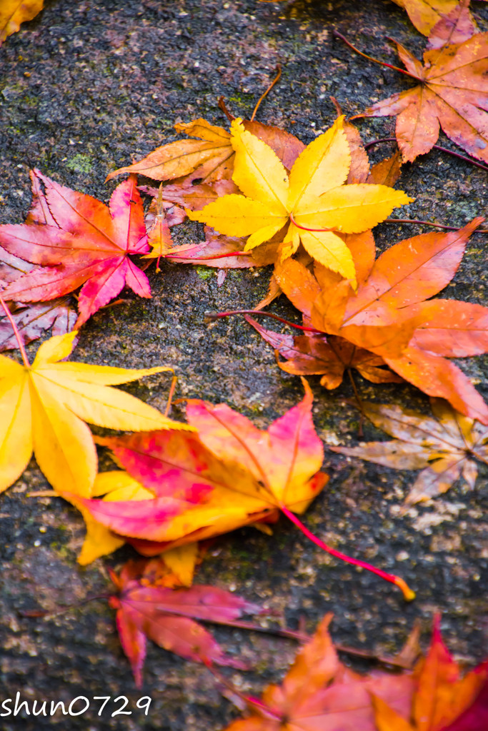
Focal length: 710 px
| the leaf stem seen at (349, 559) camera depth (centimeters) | 16 |
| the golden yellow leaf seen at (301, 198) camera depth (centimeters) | 21 |
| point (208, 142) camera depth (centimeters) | 23 |
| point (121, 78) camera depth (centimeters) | 26 |
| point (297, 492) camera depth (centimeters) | 17 |
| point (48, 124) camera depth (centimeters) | 25 |
